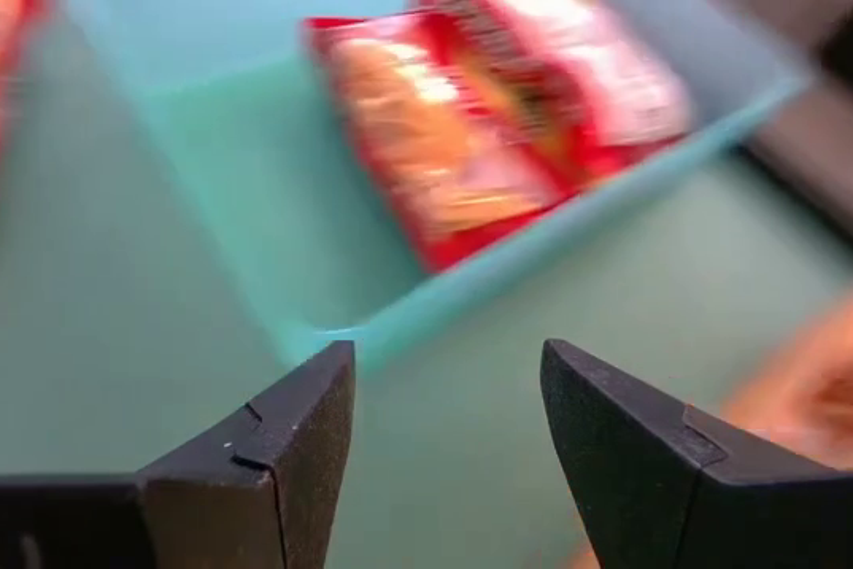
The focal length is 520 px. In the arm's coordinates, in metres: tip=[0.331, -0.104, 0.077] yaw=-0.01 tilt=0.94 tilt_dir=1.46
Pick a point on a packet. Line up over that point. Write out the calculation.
Packet: at (466, 181)
Going straight down, the gripper lands at: (408, 468)
Gap right in the picture ≈ 0.016 m
Gap up in the picture ≈ 0.099 m
Picture right, in the arm's axes = (cos(yaw), sin(yaw)) = (cos(-0.01), sin(-0.01)) = (1.000, -0.010)
Picture up, in the arm's axes = (-sin(yaw), cos(yaw)) = (0.010, 1.000)
Move = gap right × picture right + gap up × picture up = 0.016 × (1.000, -0.010) + 0.099 × (0.010, 1.000) = (0.017, 0.099) m
New position = tip + move = (0.331, -0.104) + (0.017, 0.099) = (0.348, -0.005) m
Distance to move = √(0.017² + 0.099²) = 0.100 m
Lined up already (within 0.02 m)? 0.100 ≥ 0.02, so no
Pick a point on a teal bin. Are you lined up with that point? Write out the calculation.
Teal bin: at (204, 58)
Going straight down, the gripper lands at: (408, 468)
Gap right in the picture ≈ -0.108 m
Gap up in the picture ≈ 0.195 m
Picture right, in the arm's axes = (cos(yaw), sin(yaw)) = (cos(-0.01), sin(-0.01)) = (1.000, -0.010)
Picture up, in the arm's axes = (-sin(yaw), cos(yaw)) = (0.010, 1.000)
Move = gap right × picture right + gap up × picture up = -0.108 × (1.000, -0.010) + 0.195 × (0.010, 1.000) = (-0.106, 0.196) m
New position = tip + move = (0.331, -0.104) + (-0.106, 0.196) = (0.225, 0.092) m
Distance to move = √((-0.106)² + 0.196²) = 0.223 m
Lined up (within 0.02 m)? 0.223 ≥ 0.02, so no
